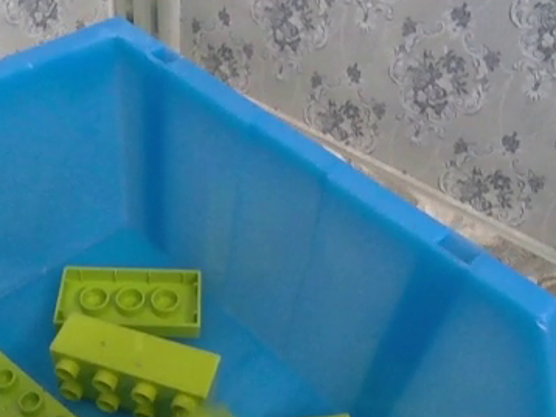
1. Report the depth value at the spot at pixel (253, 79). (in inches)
19.4 in
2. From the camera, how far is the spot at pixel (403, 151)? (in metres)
0.450 m
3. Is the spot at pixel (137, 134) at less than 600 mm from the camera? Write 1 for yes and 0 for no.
1
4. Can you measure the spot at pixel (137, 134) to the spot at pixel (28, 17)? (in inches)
8.6 in
